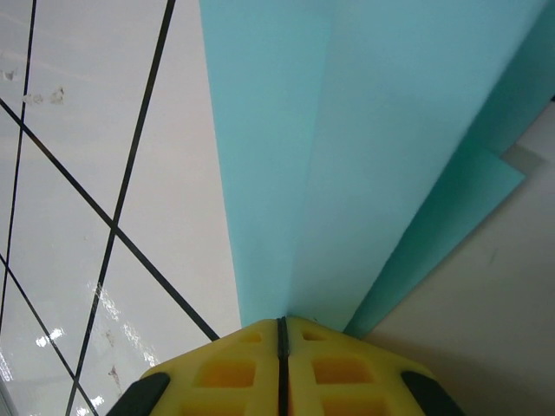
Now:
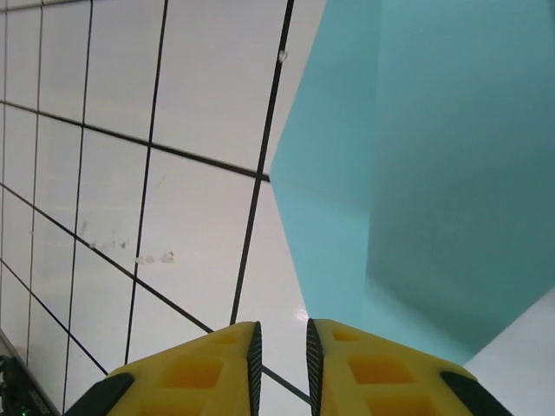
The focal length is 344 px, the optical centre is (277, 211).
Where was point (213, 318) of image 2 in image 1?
[101, 188]
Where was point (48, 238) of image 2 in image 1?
out of view
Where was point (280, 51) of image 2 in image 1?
out of view
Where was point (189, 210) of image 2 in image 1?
[86, 21]
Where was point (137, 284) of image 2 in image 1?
[24, 133]
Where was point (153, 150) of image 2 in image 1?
out of view
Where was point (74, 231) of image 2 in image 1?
out of view
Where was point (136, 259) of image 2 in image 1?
[24, 97]
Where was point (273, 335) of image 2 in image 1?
[167, 223]
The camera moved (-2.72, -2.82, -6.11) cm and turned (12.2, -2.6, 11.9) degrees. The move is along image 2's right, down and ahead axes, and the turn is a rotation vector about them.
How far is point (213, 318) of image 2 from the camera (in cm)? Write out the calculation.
Same point in image 1: (101, 188)
Lens distortion: small
Corrected for the turn = (101, 188) rotated by (-12.2, 2.6, -11.9) degrees = (124, 296)
Disparity in x = 124 - 213 = -89 px
Pixels from centre = 124 - 277 = -153 px
Depth = (focal length * move right - pixels from centre * move ahead) / disparity = (344 * (-2.72) - (-153) * (-6.11)) / (-89) = (-935.68 - 934.83) / (-89) = -1870.51 / (-89) = 21.0 cm
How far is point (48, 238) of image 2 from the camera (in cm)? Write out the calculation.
Same point in image 1: out of view, so can't triangulate
Estimated depth: about 34.9 cm
